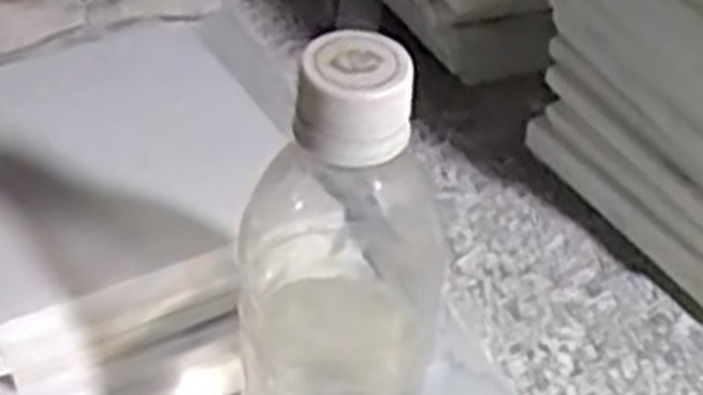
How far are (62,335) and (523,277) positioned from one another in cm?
23.6

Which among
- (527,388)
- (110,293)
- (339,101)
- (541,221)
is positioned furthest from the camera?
(541,221)

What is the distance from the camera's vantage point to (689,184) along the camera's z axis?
52.7 cm

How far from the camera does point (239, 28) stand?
2.313 ft

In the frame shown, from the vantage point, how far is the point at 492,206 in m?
0.600

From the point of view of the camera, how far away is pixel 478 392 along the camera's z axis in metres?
0.494

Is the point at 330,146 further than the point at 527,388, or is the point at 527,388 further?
the point at 527,388

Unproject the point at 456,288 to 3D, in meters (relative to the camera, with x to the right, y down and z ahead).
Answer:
(0.050, 0.044, 0.552)

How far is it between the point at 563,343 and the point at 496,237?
7.3 centimetres

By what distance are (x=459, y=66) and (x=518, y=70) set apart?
0.036m

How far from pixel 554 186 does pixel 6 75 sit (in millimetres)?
284

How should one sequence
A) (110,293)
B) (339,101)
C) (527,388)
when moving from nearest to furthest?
(339,101) → (110,293) → (527,388)

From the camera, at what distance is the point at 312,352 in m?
0.394

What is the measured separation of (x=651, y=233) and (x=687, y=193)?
0.039 meters

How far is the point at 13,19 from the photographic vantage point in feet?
2.152

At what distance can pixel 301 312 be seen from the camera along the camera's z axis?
392mm

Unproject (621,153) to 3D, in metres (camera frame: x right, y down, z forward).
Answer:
(0.131, -0.021, 0.567)

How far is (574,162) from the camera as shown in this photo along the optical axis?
604 millimetres

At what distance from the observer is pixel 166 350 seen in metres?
0.453

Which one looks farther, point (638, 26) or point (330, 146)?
point (638, 26)

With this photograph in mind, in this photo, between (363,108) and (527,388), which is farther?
(527,388)

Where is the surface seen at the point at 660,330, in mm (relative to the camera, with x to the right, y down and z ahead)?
(145, 63, 542)

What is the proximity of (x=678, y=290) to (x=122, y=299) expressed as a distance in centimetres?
27.4
